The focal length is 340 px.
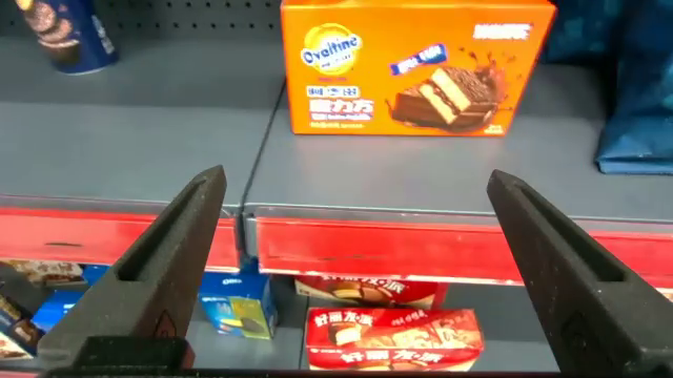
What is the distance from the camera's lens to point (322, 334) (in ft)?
1.581

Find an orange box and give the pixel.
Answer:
[414,68]

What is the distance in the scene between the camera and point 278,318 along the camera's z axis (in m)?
0.589

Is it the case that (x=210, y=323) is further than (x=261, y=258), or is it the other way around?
(x=210, y=323)

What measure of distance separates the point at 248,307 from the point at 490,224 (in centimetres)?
38.5

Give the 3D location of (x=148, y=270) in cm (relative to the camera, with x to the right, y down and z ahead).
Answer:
(-4.3, 2.0, 8.0)

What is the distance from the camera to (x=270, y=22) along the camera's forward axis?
435 mm

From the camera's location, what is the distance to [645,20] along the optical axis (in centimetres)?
27.8

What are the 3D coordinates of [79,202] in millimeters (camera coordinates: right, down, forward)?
(-179, 12, 245)

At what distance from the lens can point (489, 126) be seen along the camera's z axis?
0.299 m

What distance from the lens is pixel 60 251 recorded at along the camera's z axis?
9.90 inches

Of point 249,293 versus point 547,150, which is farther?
point 249,293

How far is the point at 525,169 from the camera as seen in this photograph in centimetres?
27.2

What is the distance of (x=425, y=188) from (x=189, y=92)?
25.5cm

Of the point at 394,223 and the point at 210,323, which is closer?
the point at 394,223

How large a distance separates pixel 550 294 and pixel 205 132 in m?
0.286

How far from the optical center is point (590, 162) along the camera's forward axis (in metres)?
0.277

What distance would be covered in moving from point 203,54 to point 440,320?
473mm
